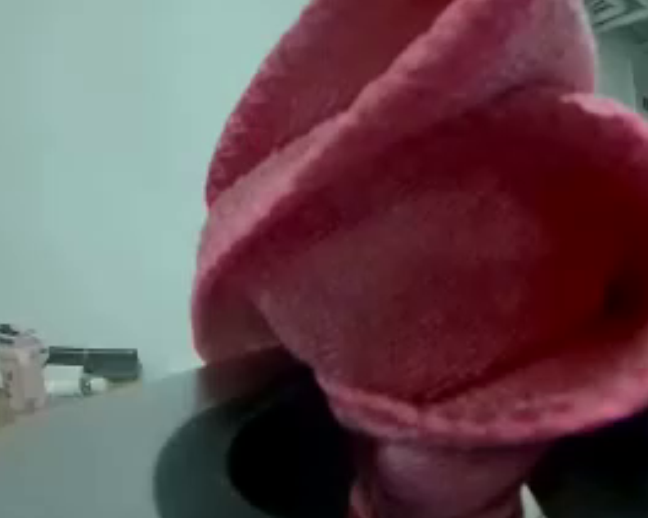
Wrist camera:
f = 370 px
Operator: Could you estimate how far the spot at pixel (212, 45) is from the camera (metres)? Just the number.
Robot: 1.17
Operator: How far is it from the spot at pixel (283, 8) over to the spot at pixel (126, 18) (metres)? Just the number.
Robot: 0.57
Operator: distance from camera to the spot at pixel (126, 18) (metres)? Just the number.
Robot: 1.07
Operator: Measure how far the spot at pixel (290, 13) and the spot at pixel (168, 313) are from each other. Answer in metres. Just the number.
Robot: 1.16
